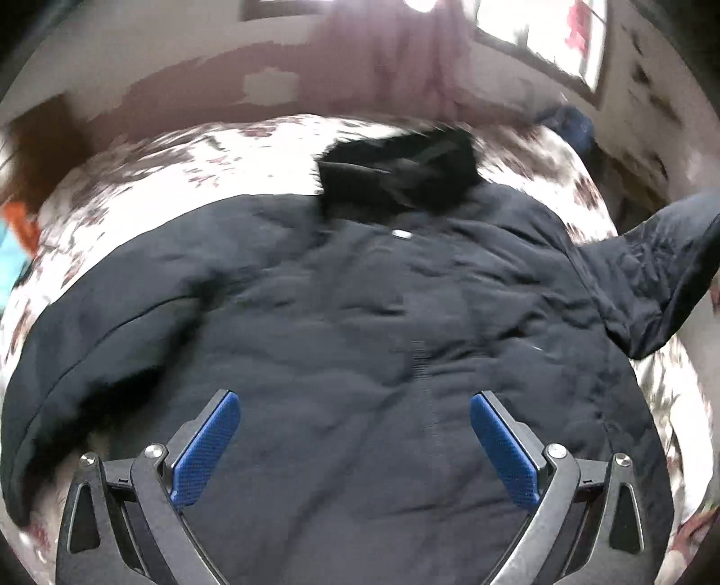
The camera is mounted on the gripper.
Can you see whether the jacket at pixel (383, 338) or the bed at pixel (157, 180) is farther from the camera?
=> The bed, by depth.
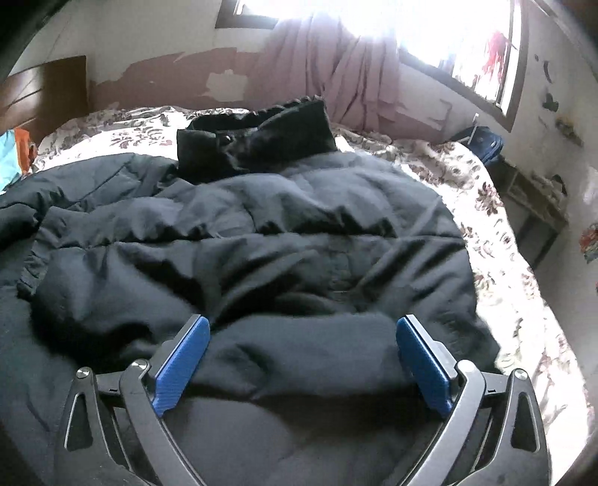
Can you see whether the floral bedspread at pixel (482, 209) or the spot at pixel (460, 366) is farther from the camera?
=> The floral bedspread at pixel (482, 209), by depth.
